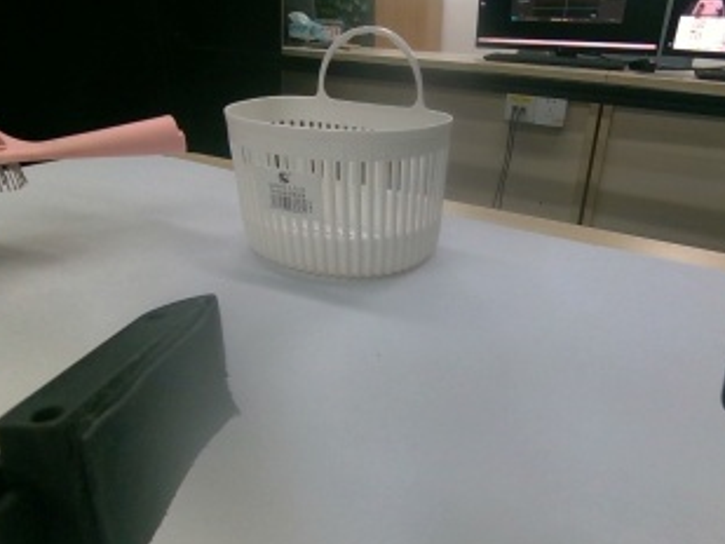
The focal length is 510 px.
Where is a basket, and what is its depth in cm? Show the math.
Position in the image: (336, 181)
Edges: (237, 176), (449, 137)
Apparent size = sqrt((449 - 237)**2 + (176 - 137)**2) = 216 px
True size ~ 14.4 cm
Depth = focal length * true size / apparent size = 510 * 14.4 / 216 = 34.0 cm
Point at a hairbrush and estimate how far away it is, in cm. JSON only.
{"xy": [62, 141], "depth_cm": 34.5}
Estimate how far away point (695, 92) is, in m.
1.223
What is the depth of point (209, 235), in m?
0.406
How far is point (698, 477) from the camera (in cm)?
20.4
